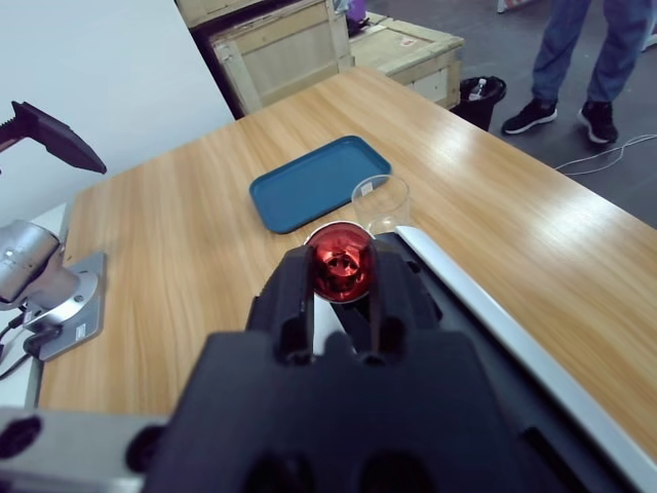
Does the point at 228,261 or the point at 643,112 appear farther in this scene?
the point at 643,112

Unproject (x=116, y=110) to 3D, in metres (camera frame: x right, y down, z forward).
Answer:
(-0.520, -0.354, 0.709)

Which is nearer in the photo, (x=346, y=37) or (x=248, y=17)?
(x=248, y=17)

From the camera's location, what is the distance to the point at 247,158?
2.151 feet

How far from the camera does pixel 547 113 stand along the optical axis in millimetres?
1580

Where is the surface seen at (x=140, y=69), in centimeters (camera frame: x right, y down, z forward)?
(-44.6, -43.3, 67.9)

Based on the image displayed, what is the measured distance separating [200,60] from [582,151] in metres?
1.69

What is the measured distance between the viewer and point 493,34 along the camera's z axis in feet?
7.97

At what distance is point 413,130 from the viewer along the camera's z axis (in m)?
0.58

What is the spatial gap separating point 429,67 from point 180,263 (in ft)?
3.80

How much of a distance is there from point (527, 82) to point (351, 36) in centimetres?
124.6

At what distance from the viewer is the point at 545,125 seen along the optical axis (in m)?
1.63

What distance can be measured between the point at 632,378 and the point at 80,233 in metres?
0.90

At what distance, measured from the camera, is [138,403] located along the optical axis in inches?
14.63

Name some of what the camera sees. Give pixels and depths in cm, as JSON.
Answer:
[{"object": "red capsule", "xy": [341, 262], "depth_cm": 11.5}]

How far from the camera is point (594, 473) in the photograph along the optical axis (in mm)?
88

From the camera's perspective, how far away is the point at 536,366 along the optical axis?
11.4 centimetres
